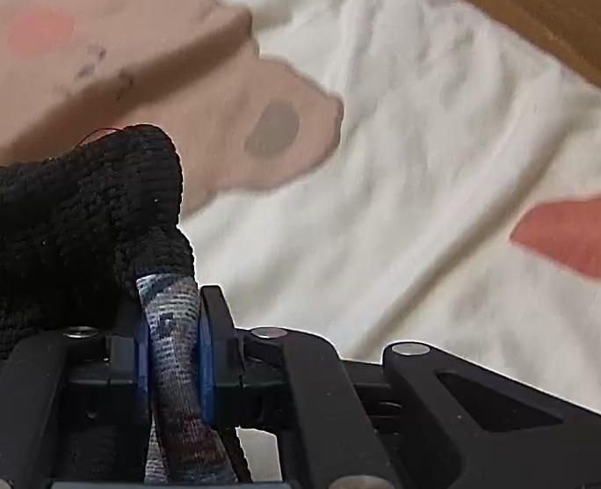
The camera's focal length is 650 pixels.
<question>Is pixel (36, 69) nearer to the camera than pixel (419, 415), or the other way round? Answer in JSON.</question>
<answer>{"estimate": "pixel (419, 415)"}</answer>
<question>What's the z-distance of pixel (329, 172) from the camera, in millimeters? A rough figure will do. Answer in JSON.</question>
<answer>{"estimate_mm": 281}</answer>
<question>How far does pixel (311, 209) lie from the point of view of this shot, in millimeters? A rough figure will do. Answer in JSON.</question>
<answer>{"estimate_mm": 269}</answer>
